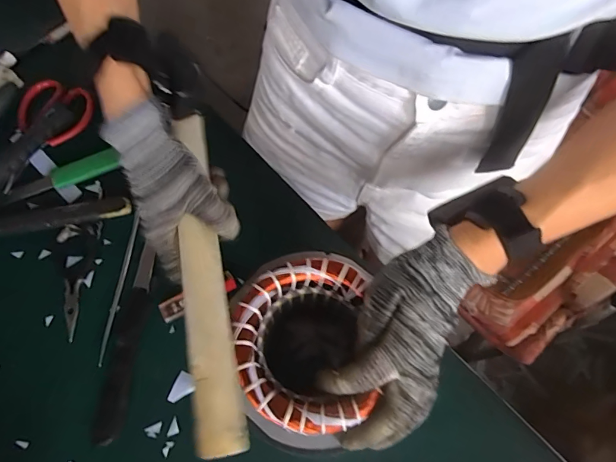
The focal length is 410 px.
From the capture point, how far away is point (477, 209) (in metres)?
0.309

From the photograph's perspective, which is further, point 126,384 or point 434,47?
point 126,384

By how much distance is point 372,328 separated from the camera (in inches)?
11.10

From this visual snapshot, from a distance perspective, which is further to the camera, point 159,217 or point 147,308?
point 147,308

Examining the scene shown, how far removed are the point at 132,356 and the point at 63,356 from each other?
7.3 cm

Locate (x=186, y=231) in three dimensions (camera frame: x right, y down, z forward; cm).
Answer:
(-9.4, 0.1, 31.0)

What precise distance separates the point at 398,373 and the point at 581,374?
3.535 feet

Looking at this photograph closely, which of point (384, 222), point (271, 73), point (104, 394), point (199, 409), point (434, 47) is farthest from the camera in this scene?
point (384, 222)

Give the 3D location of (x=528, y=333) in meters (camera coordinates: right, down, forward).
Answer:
(0.353, 0.167, 0.662)

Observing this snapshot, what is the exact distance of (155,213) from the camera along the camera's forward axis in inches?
12.23

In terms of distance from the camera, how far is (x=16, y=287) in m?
0.436

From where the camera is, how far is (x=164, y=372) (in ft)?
1.352

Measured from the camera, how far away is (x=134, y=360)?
1.351 ft

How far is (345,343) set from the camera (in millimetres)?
412

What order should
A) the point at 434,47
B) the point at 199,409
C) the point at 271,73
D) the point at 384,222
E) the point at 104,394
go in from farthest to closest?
1. the point at 384,222
2. the point at 271,73
3. the point at 104,394
4. the point at 434,47
5. the point at 199,409

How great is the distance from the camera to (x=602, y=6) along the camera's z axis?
0.264m

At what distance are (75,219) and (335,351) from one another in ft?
1.076

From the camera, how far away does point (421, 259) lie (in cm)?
30.1

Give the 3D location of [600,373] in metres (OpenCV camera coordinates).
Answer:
(0.750, 0.370, 1.063)

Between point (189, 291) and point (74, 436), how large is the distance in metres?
0.238

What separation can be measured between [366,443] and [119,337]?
11.16 inches

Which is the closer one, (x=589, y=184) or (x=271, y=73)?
(x=589, y=184)

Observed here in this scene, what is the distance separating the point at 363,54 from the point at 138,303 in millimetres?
335
